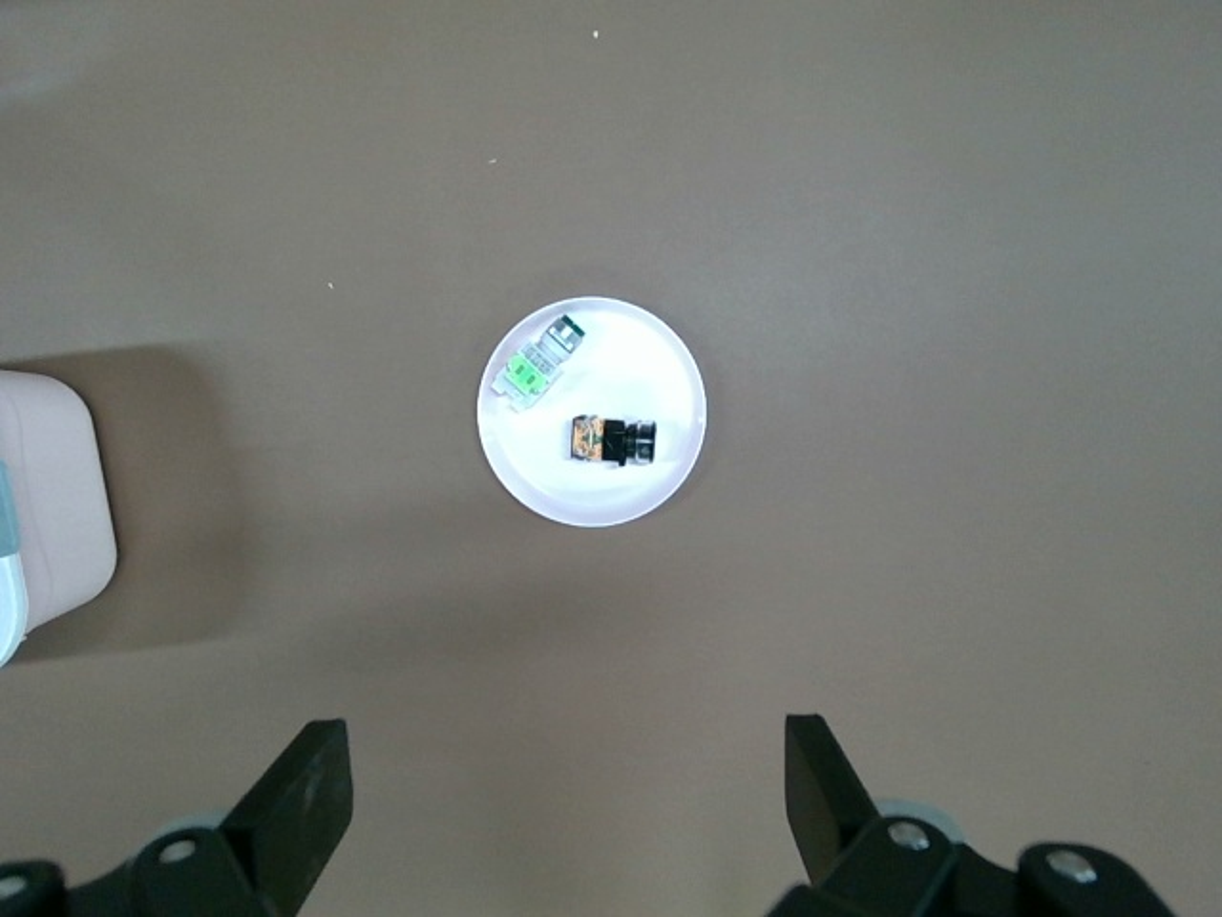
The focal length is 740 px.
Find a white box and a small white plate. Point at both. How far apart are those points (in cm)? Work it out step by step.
White box: at (54, 501), depth ~ 55.1 cm
Small white plate: at (648, 501), depth ~ 60.7 cm
Offset across the image ~ 44.9 cm
Depth offset = 60.7 - 55.1 = 5.6 cm
Total distance = sqrt(offset across the image**2 + depth offset**2) = sqrt(44.9**2 + 5.6**2) = 45.2 cm
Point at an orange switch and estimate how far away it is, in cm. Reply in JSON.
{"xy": [611, 440], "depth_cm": 59.2}
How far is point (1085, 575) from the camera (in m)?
0.616
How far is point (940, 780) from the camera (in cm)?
63.6
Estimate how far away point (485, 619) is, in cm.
63.1
